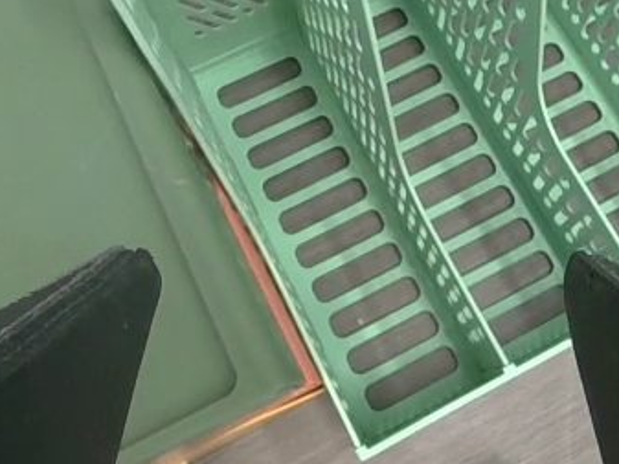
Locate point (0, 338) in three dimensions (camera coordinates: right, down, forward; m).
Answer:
(-0.040, 0.014, 0.099)

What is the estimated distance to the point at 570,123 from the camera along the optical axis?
452 millimetres

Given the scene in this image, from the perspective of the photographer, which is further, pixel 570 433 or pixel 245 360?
pixel 570 433

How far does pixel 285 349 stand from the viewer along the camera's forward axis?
22.6cm

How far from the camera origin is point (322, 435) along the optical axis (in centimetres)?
42.9

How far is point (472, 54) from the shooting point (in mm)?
418

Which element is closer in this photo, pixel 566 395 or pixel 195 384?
pixel 195 384

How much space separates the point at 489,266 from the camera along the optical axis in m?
0.44

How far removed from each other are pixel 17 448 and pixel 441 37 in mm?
406

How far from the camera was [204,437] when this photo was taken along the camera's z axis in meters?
0.23

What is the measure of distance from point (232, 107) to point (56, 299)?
1.219ft

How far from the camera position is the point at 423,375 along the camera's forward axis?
0.43 meters

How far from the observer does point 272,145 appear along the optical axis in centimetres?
46.6

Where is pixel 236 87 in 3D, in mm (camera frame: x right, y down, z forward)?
(-48, -96, 476)

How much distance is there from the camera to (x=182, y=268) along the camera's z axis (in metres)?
0.23

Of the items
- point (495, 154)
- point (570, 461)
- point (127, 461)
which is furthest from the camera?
point (495, 154)

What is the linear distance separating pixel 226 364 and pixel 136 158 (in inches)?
2.86

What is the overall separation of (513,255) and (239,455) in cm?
20.0

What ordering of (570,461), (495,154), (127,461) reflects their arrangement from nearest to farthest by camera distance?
(127,461), (570,461), (495,154)

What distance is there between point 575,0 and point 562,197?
0.13 meters

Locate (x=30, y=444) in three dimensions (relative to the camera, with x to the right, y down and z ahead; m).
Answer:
(-0.037, 0.028, 0.102)

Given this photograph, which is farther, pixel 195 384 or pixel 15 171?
pixel 15 171

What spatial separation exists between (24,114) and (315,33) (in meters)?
0.22
